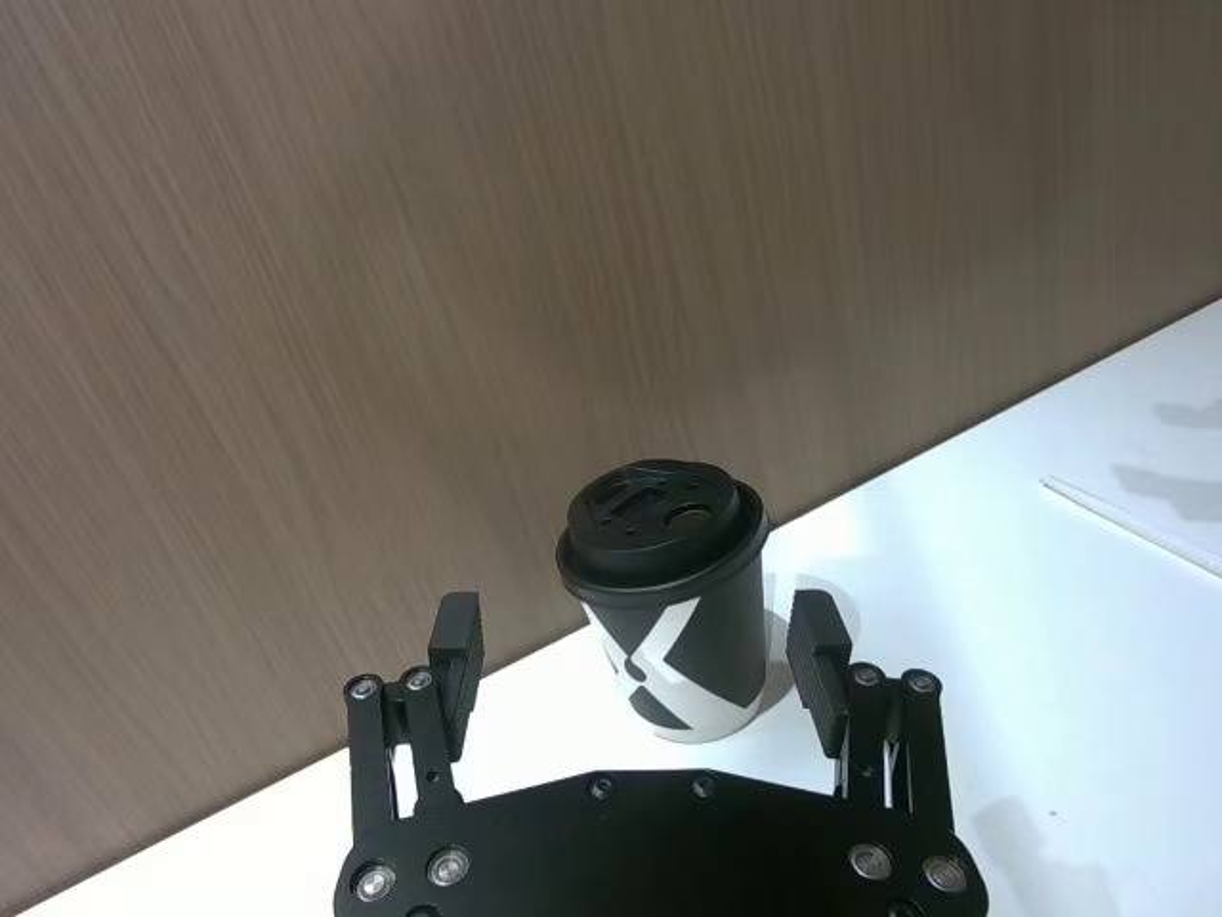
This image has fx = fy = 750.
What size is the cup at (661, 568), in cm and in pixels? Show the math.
Real size ≈ 12.2 cm
Endpoints: (661, 461), (661, 736)
Size in pixels = 736 - 461 = 275 px
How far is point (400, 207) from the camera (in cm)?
32.9
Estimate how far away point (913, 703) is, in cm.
14.7
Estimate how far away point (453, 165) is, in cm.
33.3
